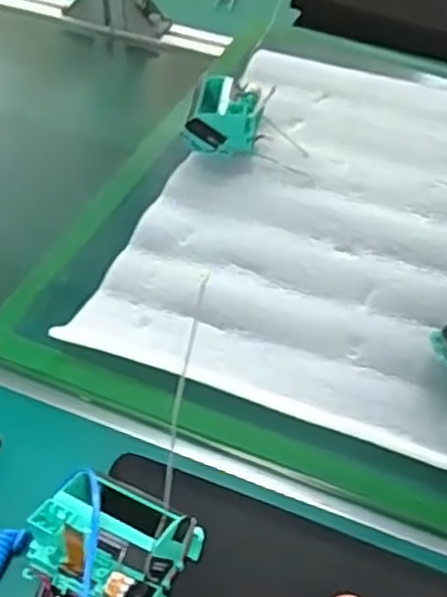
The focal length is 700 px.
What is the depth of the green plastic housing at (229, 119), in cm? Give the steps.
Endpoints: (189, 114), (262, 114)
Physical span ≈ 6.0 cm
Span in the image = 262 − 189 = 73 px
Depth = focal length × physical span ÷ span in the image = 700 × 6.0 ÷ 73 = 57.5 cm
